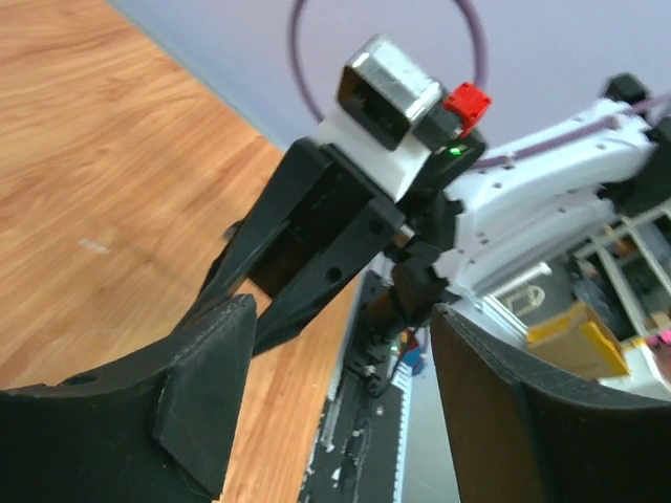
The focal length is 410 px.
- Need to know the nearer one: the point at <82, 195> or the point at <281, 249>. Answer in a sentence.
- The point at <82, 195> and the point at <281, 249> differ in depth, and the closer of them is the point at <281, 249>.
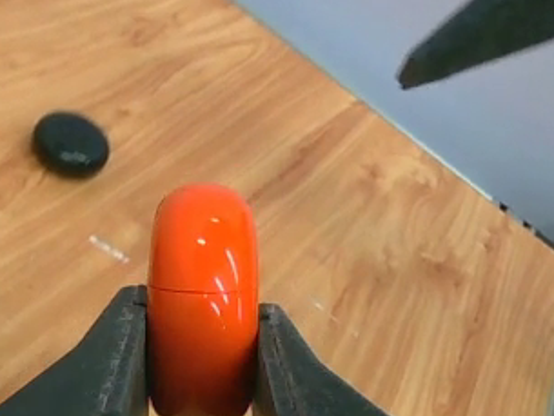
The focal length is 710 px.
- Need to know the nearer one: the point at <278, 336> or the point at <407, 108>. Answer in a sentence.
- The point at <278, 336> and the point at <407, 108> differ in depth, and the closer of them is the point at <278, 336>.
